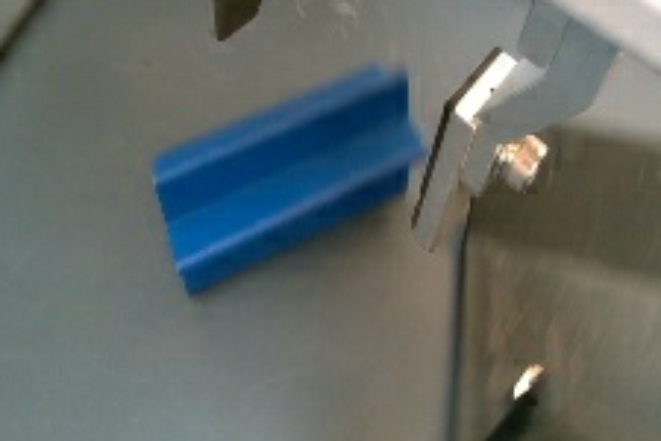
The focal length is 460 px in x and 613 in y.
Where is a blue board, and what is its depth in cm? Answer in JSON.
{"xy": [233, 198], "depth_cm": 17.0}
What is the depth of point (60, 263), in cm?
19.2
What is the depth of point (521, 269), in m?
0.176
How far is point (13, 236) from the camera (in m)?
0.199
